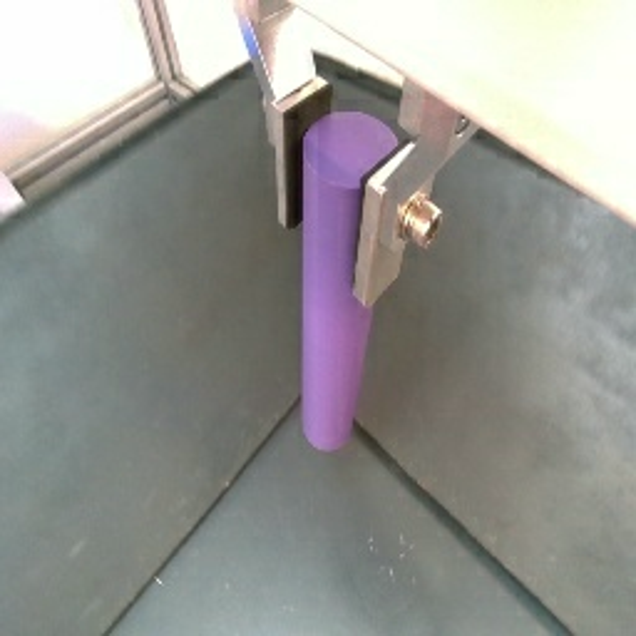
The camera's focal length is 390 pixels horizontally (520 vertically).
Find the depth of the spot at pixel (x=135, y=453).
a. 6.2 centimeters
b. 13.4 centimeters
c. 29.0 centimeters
c

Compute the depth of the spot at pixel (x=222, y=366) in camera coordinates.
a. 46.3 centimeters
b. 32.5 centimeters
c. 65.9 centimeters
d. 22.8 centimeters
b

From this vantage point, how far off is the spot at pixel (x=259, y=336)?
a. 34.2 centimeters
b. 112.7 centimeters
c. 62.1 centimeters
a

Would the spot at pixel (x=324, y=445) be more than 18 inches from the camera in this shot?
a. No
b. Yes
a

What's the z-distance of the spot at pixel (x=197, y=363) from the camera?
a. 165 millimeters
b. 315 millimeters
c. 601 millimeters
b

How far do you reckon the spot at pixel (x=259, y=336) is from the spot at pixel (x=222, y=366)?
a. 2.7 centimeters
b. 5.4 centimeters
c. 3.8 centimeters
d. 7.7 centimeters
c

